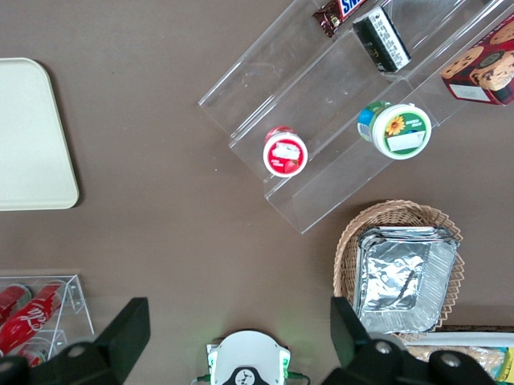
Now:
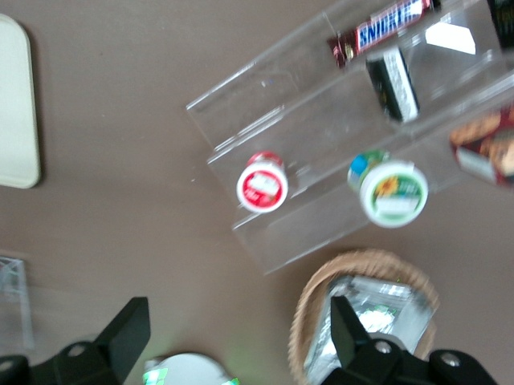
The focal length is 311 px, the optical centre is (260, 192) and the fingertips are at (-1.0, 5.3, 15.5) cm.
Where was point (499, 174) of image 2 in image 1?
[491, 91]
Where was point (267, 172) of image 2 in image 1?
[287, 140]
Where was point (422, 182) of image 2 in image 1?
[424, 115]
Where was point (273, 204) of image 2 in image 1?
[298, 167]
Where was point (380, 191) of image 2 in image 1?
[389, 130]
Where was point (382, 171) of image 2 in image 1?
[388, 113]
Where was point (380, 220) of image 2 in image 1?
[394, 155]
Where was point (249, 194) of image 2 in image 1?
[275, 162]
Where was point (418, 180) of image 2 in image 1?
[421, 114]
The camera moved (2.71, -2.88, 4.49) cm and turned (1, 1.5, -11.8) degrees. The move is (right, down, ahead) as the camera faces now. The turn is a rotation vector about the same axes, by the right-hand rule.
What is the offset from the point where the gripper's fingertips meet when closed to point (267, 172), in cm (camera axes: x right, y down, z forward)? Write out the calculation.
In image 1: (287, 140)
Lens distortion: small
With the camera's turn undone = (287, 140) rotated by (-1, -1.5, 11.8) degrees = (288, 151)
Parallax in x = 288 - 267 = 21 px
Pixels from centre = 288 - 260 = 28 px
Depth = (focal length * move right - pixels from centre * move ahead) / parallax = (311 * 2.71 - 28 * 4.49) / 21 = (842.81 - 125.72) / 21 = 717.09 / 21 = 34.1 cm
Right of the camera = (x - centre x) * depth / focal length = (267 - 260) * 34.1 / 311 = 0.8 cm
Down from the camera = (y - centre y) * depth / focal length = (172 - 192) * 34.1 / 311 = -2.2 cm
Offset = (right, down, depth) - fingertips = (0.8, -2.2, 34.1) - (-1.0, 5.3, 15.5) = (1.8, -7.5, 18.6) cm
Between the fingers? no
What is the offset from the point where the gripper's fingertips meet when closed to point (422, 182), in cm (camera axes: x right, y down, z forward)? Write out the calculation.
In image 1: (424, 115)
Lens distortion: small
With the camera's turn undone = (424, 115) rotated by (-1, -1.5, 11.8) degrees = (425, 155)
Parallax in y = 155 - 182 = -27 px
Pixels from centre = 155 - 192 = -37 px
Depth = (focal length * move down - pixels from centre * move ahead) / parallax = (311 * (-2.88) - (-37) * 4.49) / (-27) = (-895.68 - (-166.13)) / (-27) = -729.55 / (-27) = 27.0 cm
Right of the camera = (x - centre x) * depth / focal length = (422 - 260) * 27.0 / 311 = 14.1 cm
Down from the camera = (y - centre y) * depth / focal length = (182 - 192) * 27.0 / 311 = -0.9 cm
Offset = (right, down, depth) - fingertips = (14.1, -0.9, 27.0) - (-1.0, 5.3, 15.5) = (15.1, -6.2, 11.5) cm
Between the fingers? no
